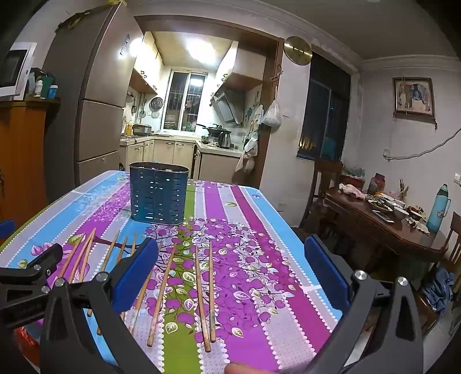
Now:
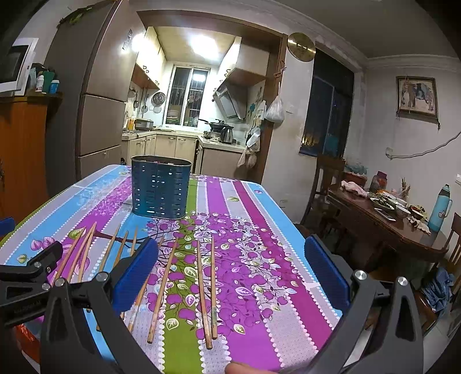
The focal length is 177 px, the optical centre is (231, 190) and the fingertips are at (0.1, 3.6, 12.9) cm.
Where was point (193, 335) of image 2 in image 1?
[192, 339]
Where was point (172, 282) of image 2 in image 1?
[171, 287]
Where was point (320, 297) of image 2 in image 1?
[318, 301]
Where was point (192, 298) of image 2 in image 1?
[191, 303]
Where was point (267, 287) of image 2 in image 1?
[264, 291]
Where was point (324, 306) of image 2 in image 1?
[322, 309]
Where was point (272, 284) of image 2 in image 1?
[270, 288]
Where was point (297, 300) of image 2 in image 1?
[295, 304]
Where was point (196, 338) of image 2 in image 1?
[194, 341]
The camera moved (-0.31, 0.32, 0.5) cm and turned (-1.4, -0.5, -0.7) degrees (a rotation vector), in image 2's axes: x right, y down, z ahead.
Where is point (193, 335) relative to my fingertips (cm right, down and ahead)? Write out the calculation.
Match in image 1: (192, 339)
Lens distortion: too large to triangulate
Depth by eye ≈ 16.7 cm
Right of the camera ≈ -4.9 cm
Down from the camera ≈ 18.8 cm
Offset = (right, down, depth) − fingertips = (-4.9, 18.8, 16.7) − (0.1, 3.6, 12.9) = (-5.0, 15.2, 3.8) cm
Between the fingers? no
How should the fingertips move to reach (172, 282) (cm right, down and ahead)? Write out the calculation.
Match in image 1: (171, 287)
Lens distortion: too large to triangulate
Depth by eye ≈ 24.8 cm
Right of the camera ≈ -9.6 cm
Down from the camera ≈ 15.0 cm
Offset = (right, down, depth) − fingertips = (-9.6, 15.0, 24.8) − (0.1, 3.6, 12.9) = (-9.7, 11.4, 11.9) cm
Between the fingers? no
